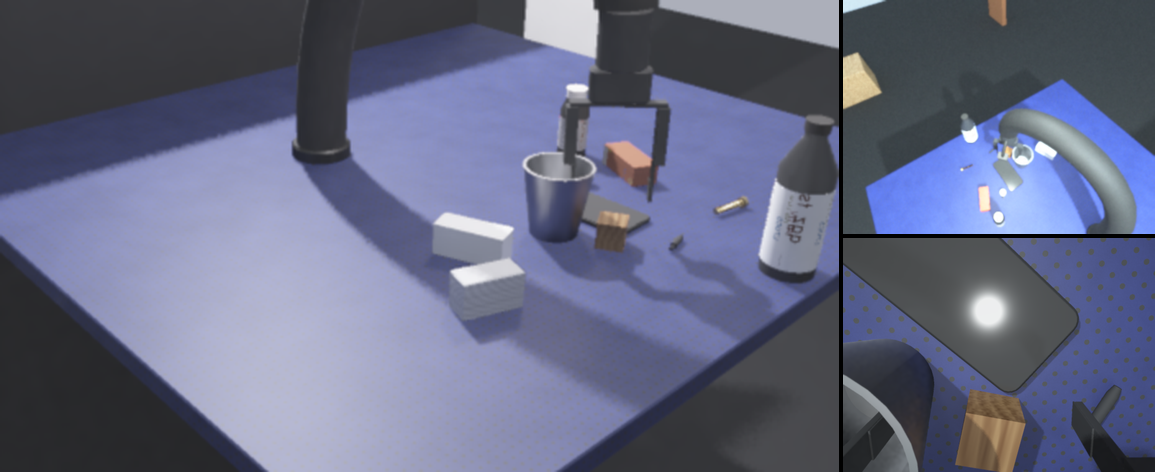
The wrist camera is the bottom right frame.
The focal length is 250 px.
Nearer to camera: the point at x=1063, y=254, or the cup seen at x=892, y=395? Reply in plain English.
Pretty sure it's the cup seen at x=892, y=395.
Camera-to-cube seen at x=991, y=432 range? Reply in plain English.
Maybe 15.2 centimeters.
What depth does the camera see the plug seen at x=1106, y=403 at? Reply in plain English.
Roughly 18.0 centimeters from the viewpoint.
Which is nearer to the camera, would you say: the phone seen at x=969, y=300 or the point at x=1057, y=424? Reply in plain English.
The phone seen at x=969, y=300, I think.
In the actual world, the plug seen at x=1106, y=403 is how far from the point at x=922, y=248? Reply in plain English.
It's about 15.9 centimeters.
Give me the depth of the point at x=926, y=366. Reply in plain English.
Somewhere near 16.6 centimeters.
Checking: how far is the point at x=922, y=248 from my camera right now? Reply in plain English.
About 15.0 centimeters.
